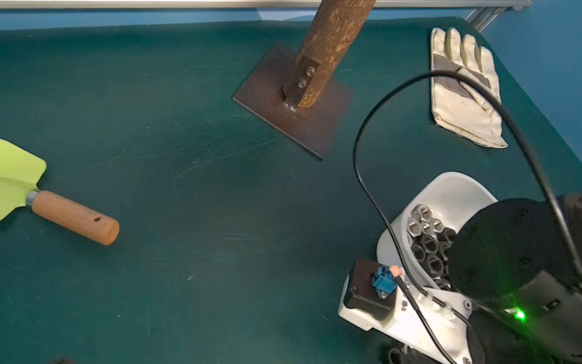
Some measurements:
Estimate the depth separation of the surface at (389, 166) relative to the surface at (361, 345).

124 millimeters.

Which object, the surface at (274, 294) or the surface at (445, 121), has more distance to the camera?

The surface at (445, 121).

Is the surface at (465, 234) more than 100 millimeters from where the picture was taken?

Yes.

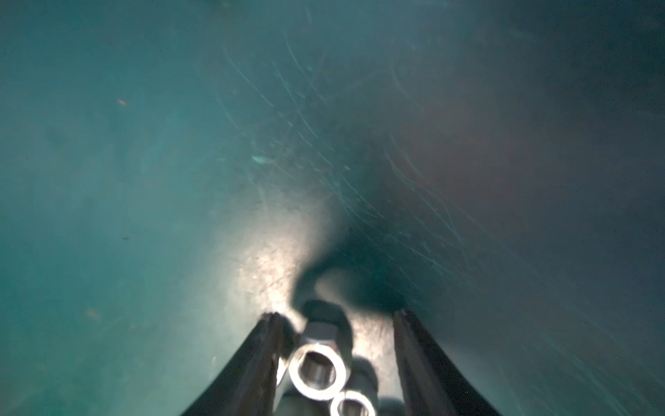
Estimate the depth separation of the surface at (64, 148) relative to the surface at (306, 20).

26 millimeters.

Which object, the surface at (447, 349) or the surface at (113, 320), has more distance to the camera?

The surface at (113, 320).

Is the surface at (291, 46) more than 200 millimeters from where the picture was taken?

No.

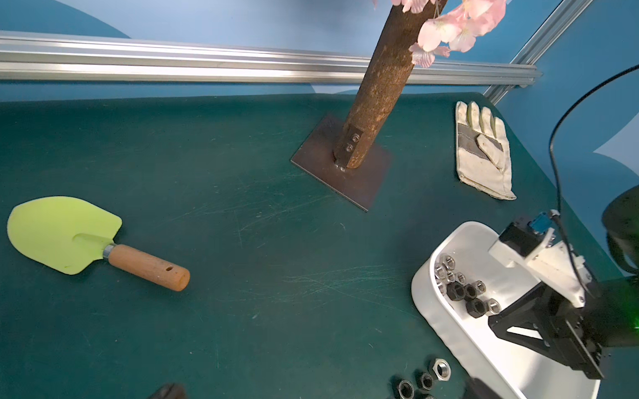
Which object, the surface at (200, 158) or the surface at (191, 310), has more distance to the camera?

The surface at (200, 158).

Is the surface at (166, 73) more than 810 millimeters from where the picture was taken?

No.

